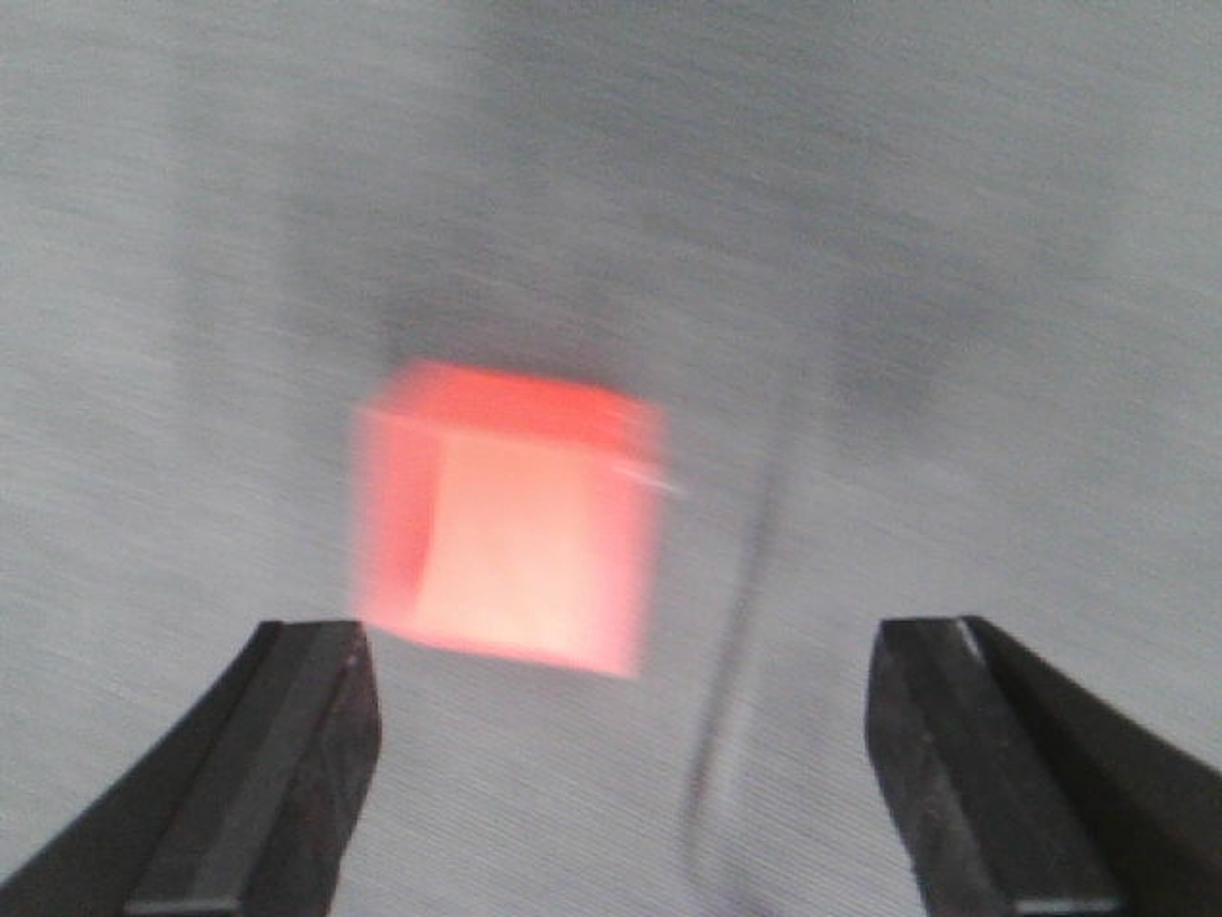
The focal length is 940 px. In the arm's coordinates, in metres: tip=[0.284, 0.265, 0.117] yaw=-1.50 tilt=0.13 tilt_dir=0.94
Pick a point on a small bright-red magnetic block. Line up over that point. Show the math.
Small bright-red magnetic block: at (506, 488)
Where the gripper would land: (636, 524)
Gap right in the image: about -0.019 m
Gap up in the image: about 0.010 m
Image right, in the arm's axes = (cos(yaw), sin(yaw)) = (cos(-1.50), sin(-1.50)) = (0.071, -0.997)
Image up, in the arm's axes = (-sin(yaw), cos(yaw)) = (0.997, 0.071)
Move = gap right * image right + gap up * image up = -0.019 * (0.071, -0.997) + 0.010 * (0.997, 0.071) = (0.009, 0.020) m
New position = tip + move = (0.284, 0.265) + (0.009, 0.020) = (0.293, 0.285) m
Length of the move = sqrt(0.009^2 + 0.020^2) = 0.022 m
Lined up already (within 0.02 m)? 0.022 >= 0.02, so no
